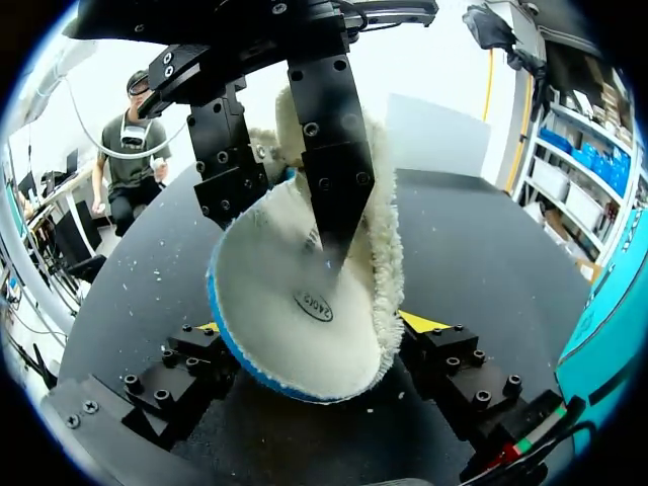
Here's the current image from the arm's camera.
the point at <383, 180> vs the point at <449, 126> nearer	The point at <383, 180>
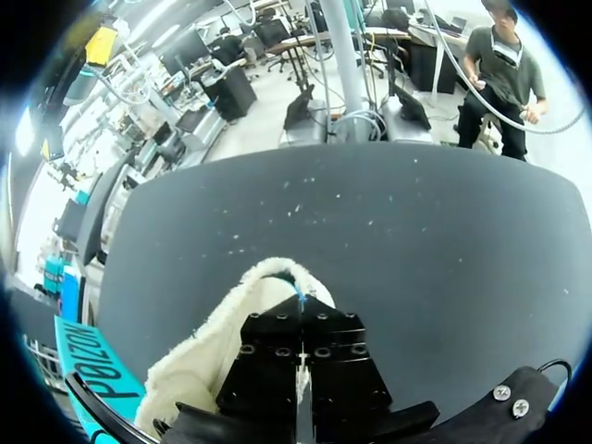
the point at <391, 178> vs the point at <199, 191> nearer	The point at <391, 178>
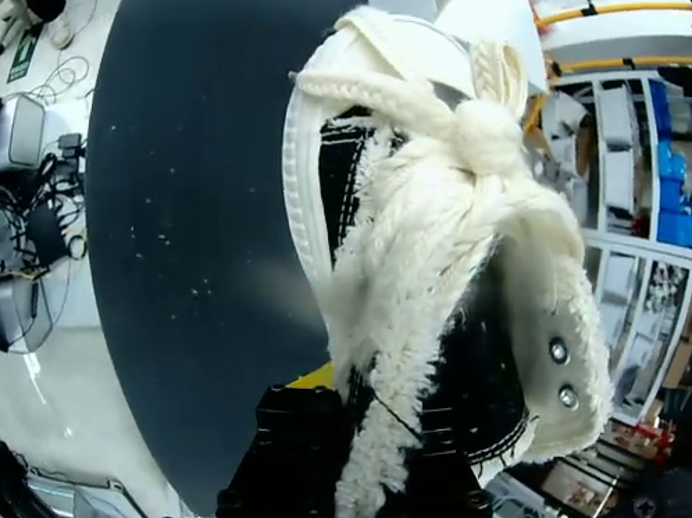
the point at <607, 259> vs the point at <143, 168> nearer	The point at <143, 168>
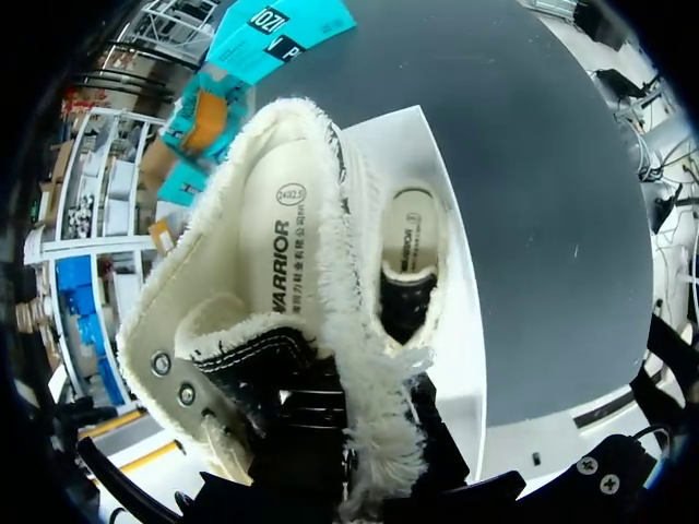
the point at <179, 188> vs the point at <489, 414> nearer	The point at <489, 414>
